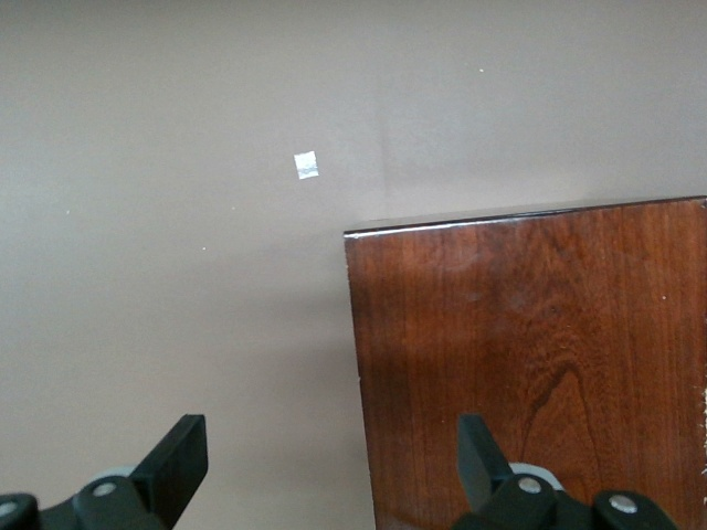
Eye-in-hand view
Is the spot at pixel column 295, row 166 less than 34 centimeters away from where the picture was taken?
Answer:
no
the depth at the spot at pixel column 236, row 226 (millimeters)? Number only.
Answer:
535
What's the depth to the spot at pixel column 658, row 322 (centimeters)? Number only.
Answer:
30.8
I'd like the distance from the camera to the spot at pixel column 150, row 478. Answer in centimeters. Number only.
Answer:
11.5
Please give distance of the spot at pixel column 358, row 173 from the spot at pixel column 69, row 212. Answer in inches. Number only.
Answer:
14.9
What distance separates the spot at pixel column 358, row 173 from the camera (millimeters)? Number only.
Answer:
515
